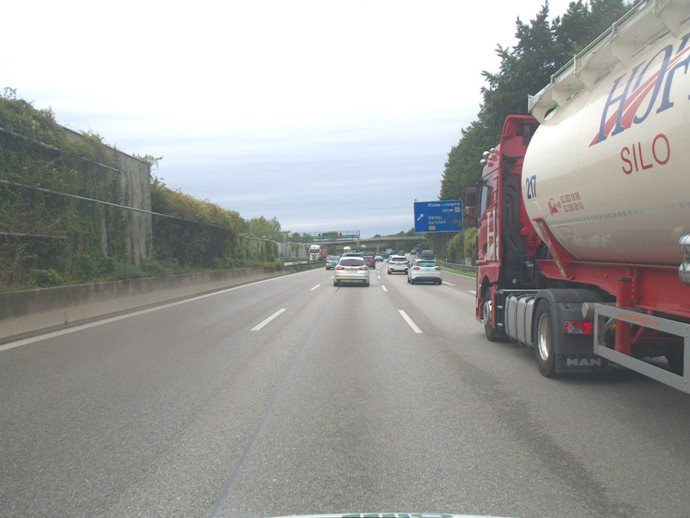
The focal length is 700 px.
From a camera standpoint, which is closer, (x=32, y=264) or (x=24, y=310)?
(x=24, y=310)

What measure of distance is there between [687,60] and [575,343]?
12.2 feet

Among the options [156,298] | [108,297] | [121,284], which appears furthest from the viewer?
[156,298]

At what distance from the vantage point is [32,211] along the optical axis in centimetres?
1545

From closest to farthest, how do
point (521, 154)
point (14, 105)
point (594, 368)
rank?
point (594, 368) → point (521, 154) → point (14, 105)

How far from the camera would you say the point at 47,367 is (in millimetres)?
9441

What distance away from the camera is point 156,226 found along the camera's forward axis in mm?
25588

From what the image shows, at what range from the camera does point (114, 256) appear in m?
21.0

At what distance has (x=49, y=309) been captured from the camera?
47.8 ft

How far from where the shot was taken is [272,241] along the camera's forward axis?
185 ft

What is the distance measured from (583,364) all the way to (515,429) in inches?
68.8

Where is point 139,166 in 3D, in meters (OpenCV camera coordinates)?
(-7.06, -3.03, 24.16)

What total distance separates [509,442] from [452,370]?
3416 mm

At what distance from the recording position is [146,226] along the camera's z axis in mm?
24535

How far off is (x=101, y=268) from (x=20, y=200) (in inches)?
170

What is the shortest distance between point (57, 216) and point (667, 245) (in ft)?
48.8

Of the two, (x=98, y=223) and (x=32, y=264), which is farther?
(x=98, y=223)

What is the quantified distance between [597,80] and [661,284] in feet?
10.0

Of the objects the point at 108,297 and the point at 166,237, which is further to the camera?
the point at 166,237

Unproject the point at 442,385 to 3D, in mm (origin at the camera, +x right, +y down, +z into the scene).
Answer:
(1162, 1429, 8258)

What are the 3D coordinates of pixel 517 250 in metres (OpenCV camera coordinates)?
(2.74, -0.13, 11.02)

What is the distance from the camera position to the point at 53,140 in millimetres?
16658

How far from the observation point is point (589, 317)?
7651mm
